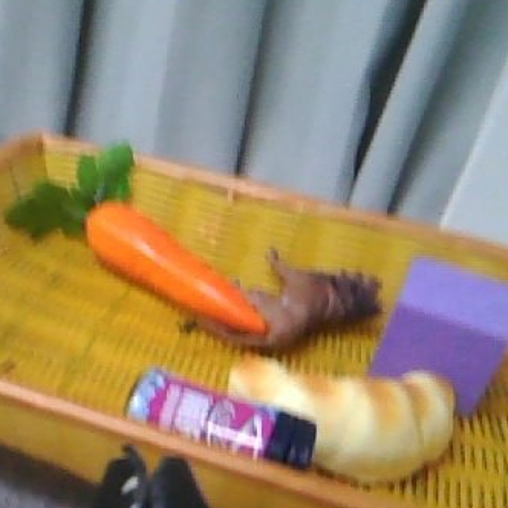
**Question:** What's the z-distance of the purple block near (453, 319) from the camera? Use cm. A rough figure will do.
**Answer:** 39

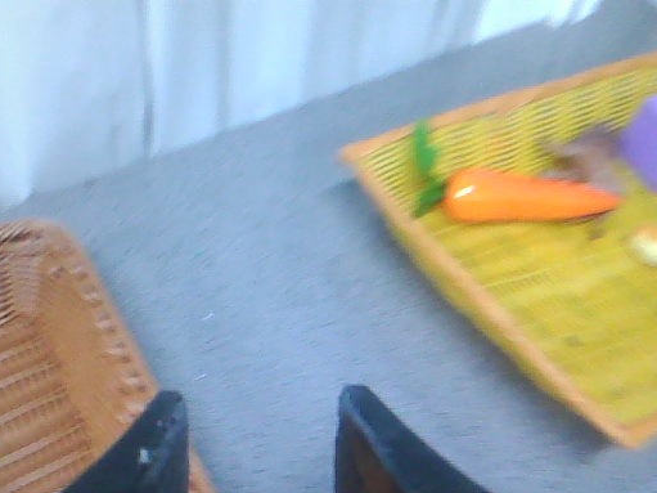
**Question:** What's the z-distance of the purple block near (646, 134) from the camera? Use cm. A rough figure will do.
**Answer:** 56

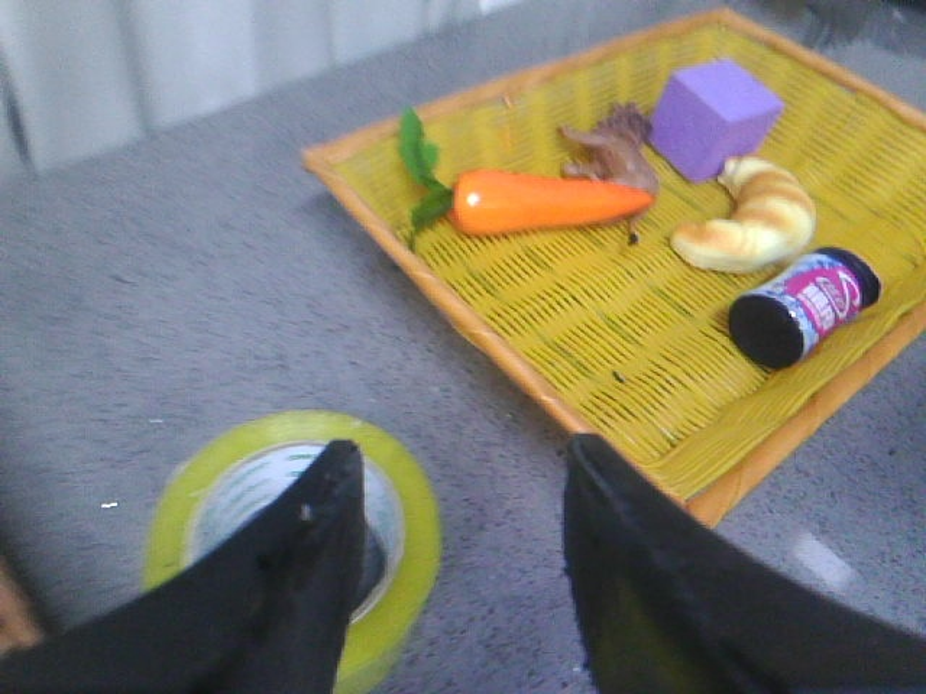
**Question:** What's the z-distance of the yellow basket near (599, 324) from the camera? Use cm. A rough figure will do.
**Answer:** 43

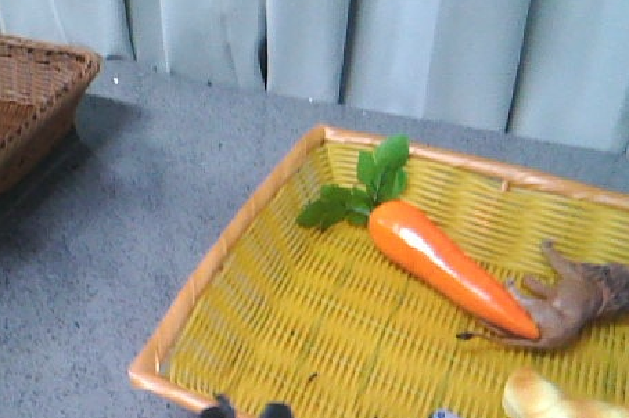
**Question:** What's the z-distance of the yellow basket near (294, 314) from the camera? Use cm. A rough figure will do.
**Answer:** 48

